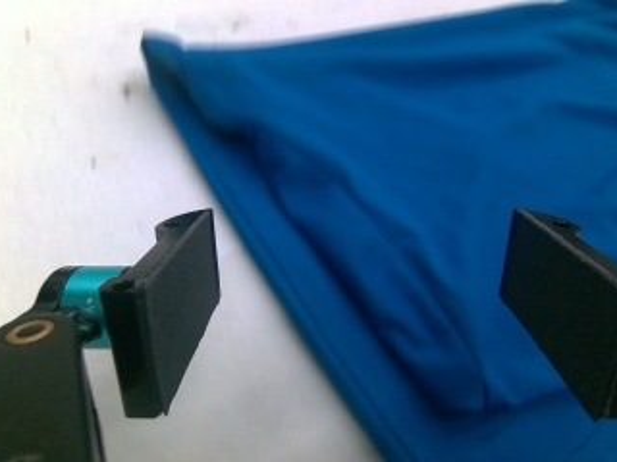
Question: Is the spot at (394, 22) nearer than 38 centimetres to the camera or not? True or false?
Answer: true

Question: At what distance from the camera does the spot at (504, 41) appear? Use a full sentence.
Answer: From the look of it, the spot at (504, 41) is 23.9 centimetres from the camera.

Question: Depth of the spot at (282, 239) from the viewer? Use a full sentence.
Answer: Along the camera's viewing axis, the spot at (282, 239) is 14.1 centimetres out.

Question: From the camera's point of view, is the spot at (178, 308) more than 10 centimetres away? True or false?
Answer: false

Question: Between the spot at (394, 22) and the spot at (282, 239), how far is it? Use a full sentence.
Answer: The spot at (282, 239) and the spot at (394, 22) sit about 18.7 centimetres from each other.

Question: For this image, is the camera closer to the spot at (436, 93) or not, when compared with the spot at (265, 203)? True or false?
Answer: false

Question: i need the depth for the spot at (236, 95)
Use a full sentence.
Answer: From the look of it, the spot at (236, 95) is 16.0 centimetres from the camera.

